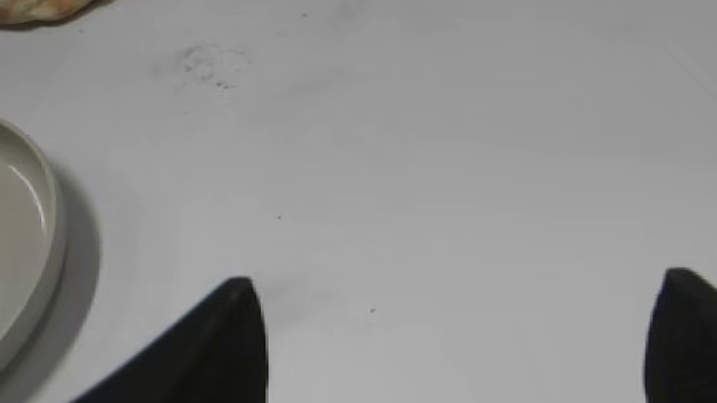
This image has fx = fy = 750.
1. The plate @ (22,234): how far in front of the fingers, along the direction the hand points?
10.3 inches.
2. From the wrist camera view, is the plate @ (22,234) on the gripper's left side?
Yep.
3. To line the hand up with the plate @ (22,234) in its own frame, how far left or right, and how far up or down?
Left 9.0 inches, then down 4.7 inches.
